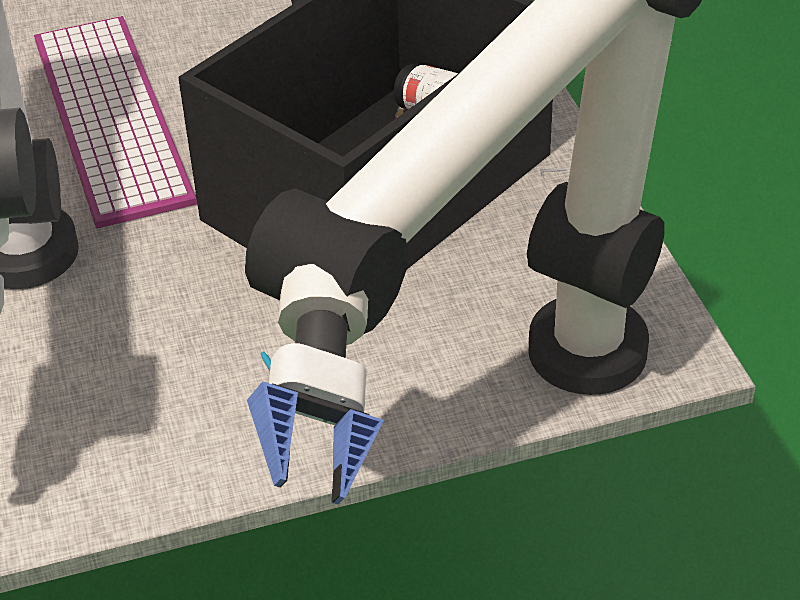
Between the spot at pixel x=442, y=51 and the spot at pixel x=627, y=344, the lens is nearest to the spot at pixel x=627, y=344.
From the viewpoint of this photo, the spot at pixel x=197, y=556 is 2.4 m away.
The keyboard at pixel x=113, y=123 appears at a camera distance of 2.1 m.
The distance between the lens and the spot at pixel x=513, y=0 is 1.9 m.
Measured from the camera, the spot at pixel x=247, y=257 is 1.4 m away.
